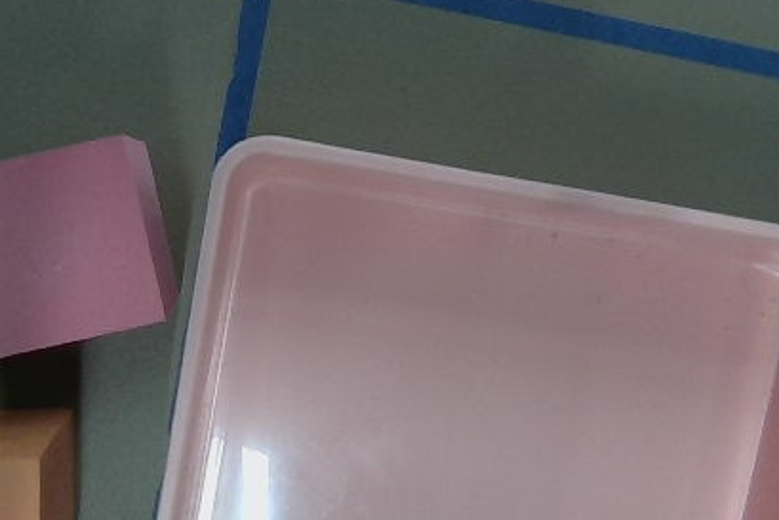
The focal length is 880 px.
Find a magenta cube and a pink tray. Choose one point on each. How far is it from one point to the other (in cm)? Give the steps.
Magenta cube: pixel (58, 231), depth ≈ 26.8 cm
Pink tray: pixel (539, 460), depth ≈ 34.9 cm
Offset across the image ≈ 19.0 cm
Depth offset = 34.9 − 26.8 = 8.1 cm
Distance = √(offset across the image² + depth offset²) = √(19.0² + 8.1²) = 20.7 cm
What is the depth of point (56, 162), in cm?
26.6
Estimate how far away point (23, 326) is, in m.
0.27
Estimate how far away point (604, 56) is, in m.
0.34
